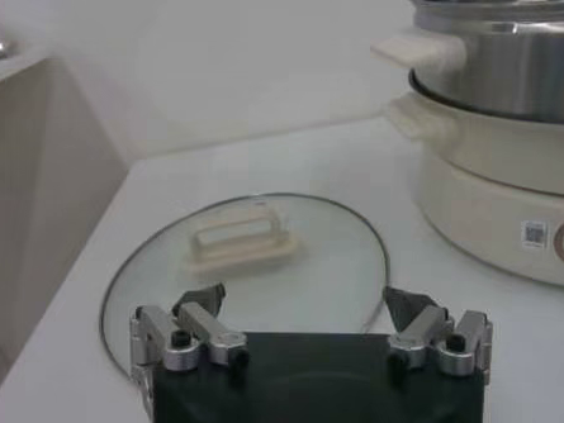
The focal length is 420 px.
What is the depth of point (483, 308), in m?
0.335
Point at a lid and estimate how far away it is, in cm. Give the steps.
Location: (293, 252)
Edge pixels: (105, 299), (384, 249)
Size in pixels = √((384 − 105)² + (299 − 249)²) = 283 px
True size ≈ 28.1 cm
Depth = focal length × true size / size in pixels = 420 × 28.1 / 283 = 41.7 cm
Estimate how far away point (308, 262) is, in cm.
41.5
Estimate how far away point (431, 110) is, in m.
0.346
